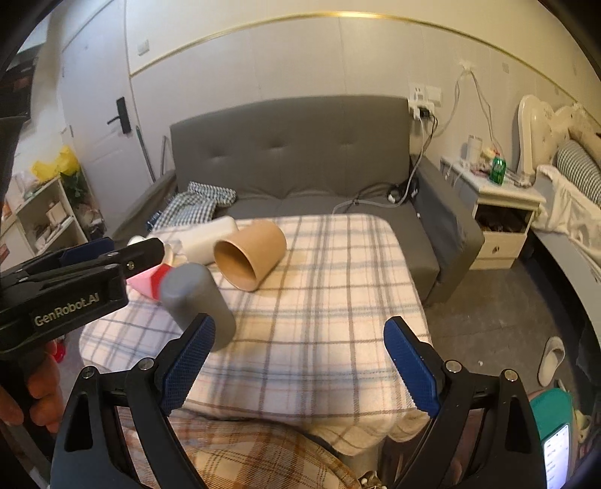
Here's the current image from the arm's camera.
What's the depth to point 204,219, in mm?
Maybe 869 millimeters.

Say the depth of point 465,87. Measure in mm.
Maybe 680 millimeters.

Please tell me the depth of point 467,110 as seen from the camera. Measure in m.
It's roughly 0.754 meters from the lens.

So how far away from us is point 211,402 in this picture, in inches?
Approximately 8.2 inches.

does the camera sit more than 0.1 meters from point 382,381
yes

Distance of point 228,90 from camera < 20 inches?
no

